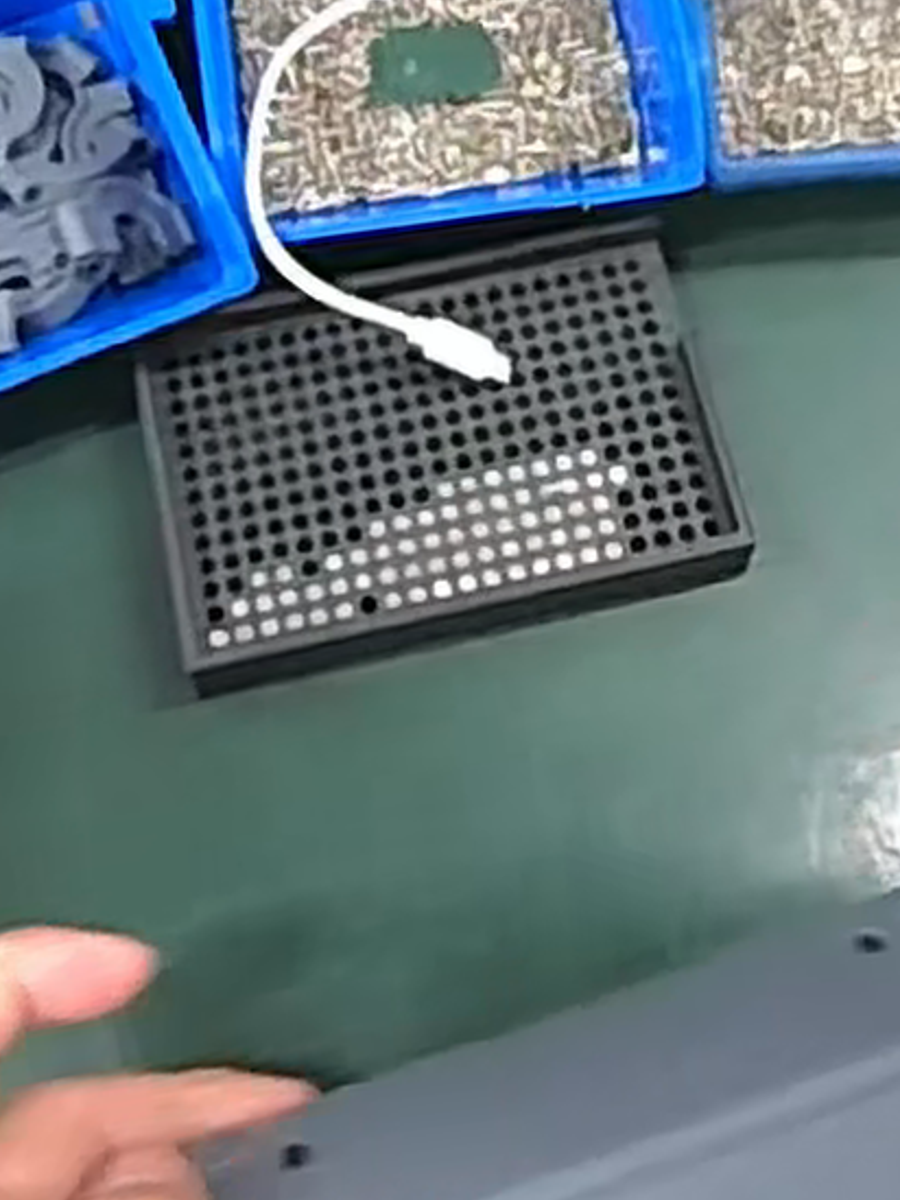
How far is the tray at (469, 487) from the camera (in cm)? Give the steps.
Edge pixels: (158, 530), (711, 410)
Real size ≈ 13.7 cm
Size in the image = √((711 − 158)² + (530 − 410)²) = 566 px
Focal length ≈ 1750 px
Distance = focal length × real size / size in the image = 1750 × 13.7 / 566 = 42.4 cm
